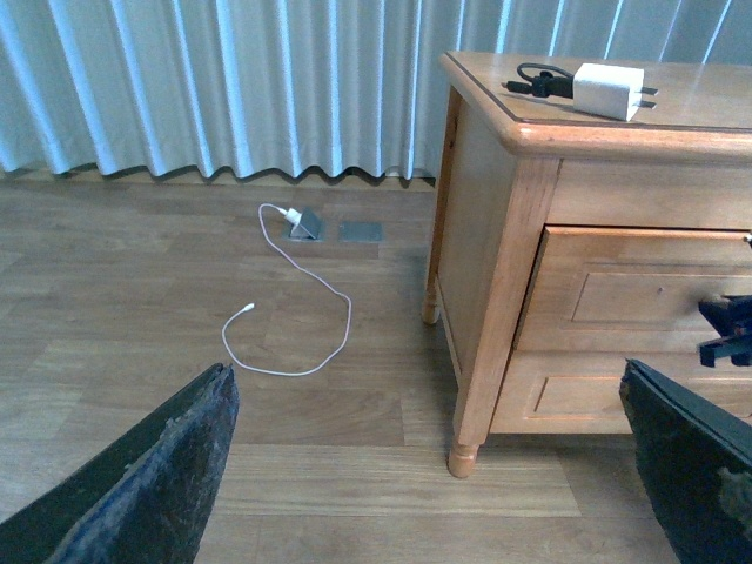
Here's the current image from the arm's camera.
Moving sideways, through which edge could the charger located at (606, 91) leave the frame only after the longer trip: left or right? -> Left.
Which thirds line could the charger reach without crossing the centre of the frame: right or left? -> Right.
